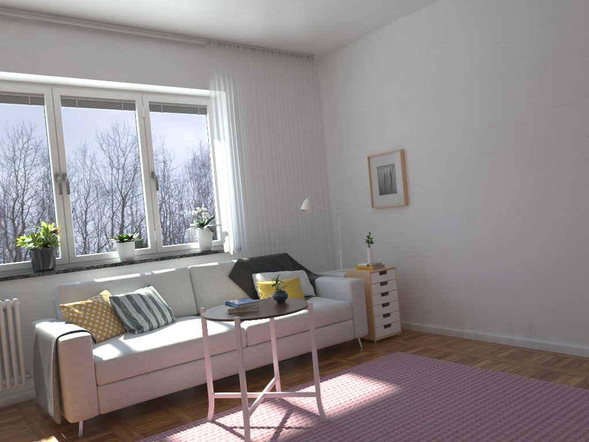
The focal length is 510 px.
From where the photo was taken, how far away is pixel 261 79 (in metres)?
5.10

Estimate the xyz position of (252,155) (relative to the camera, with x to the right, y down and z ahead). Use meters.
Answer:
(-0.41, -0.73, 4.98)

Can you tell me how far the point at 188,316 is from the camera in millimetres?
4094

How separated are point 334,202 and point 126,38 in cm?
263

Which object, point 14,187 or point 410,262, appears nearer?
point 14,187

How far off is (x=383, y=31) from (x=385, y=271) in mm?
2278

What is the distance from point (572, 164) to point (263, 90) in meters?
2.87

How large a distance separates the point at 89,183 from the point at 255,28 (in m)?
2.01

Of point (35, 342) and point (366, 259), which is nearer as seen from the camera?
point (35, 342)

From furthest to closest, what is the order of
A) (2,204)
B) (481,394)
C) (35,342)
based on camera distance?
(2,204), (35,342), (481,394)

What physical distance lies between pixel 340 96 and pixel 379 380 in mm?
3091

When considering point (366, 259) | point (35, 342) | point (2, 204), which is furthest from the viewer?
point (366, 259)

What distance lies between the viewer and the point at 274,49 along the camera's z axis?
17.1ft

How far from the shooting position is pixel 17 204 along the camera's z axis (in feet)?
13.3

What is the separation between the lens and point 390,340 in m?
4.57

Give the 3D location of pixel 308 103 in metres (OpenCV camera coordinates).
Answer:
(0.14, -1.35, 5.43)

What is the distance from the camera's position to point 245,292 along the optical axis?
14.7 feet

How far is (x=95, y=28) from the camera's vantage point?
4.15 meters

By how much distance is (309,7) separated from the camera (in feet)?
13.9

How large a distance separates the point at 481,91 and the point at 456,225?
3.68ft

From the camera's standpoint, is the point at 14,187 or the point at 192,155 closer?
the point at 14,187

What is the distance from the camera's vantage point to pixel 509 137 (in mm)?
3956

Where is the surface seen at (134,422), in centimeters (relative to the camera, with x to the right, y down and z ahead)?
(-99, 119, 316)
